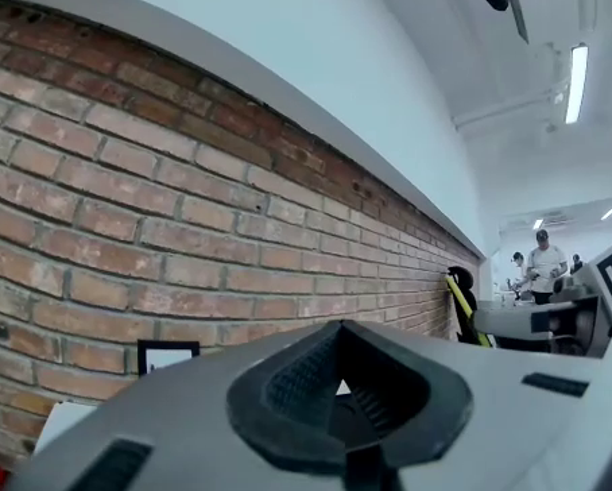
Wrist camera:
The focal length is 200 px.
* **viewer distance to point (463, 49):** 102.9 centimetres
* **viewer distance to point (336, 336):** 10.9 centimetres
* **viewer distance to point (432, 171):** 87.8 centimetres
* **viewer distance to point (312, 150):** 57.3 centimetres
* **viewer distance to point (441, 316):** 118.7 centimetres
